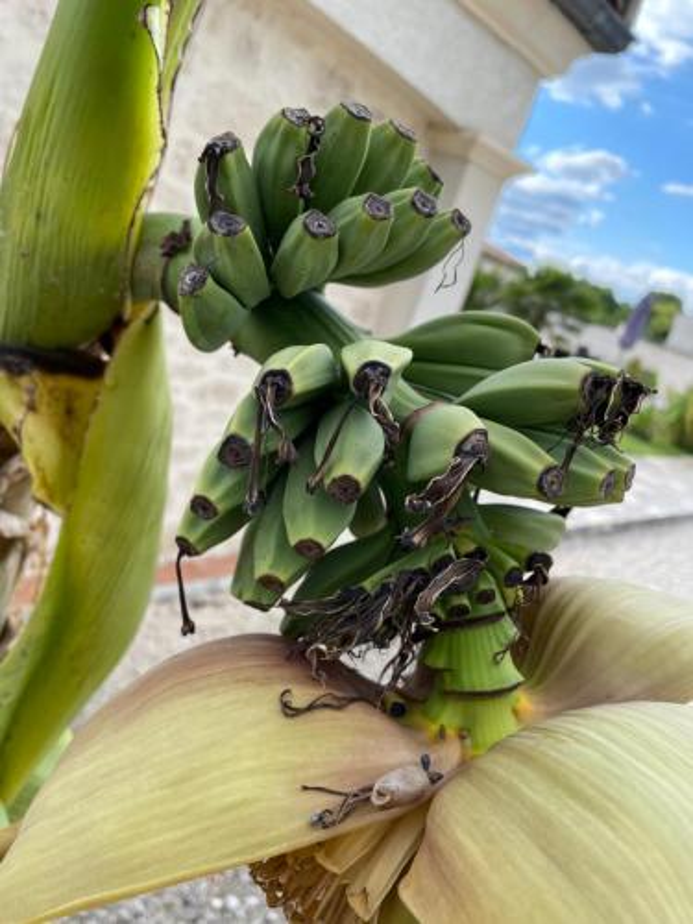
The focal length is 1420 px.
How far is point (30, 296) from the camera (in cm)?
88.0
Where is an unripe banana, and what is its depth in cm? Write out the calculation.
Position in the image: (542, 394)
Edges: (461, 400), (610, 390)
Span in the image = sqrt((610 - 461)**2 + (400 - 390)**2) = 149 px
Actual span ~ 7.6 cm
Distance from the camera = focal length * actual span / span in the image = 1420 * 7.6 / 149 = 72.4 cm
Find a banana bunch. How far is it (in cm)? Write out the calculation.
Position in the image: (379, 420)
Edges: (274, 121), (501, 736)
Span in the image = sqrt((501 - 274)**2 + (736 - 121)**2) = 656 px
Actual span ~ 34.6 cm
Distance from the camera = focal length * actual span / span in the image = 1420 * 34.6 / 656 = 74.9 cm
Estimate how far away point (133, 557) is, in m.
0.989
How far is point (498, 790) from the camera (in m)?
0.666
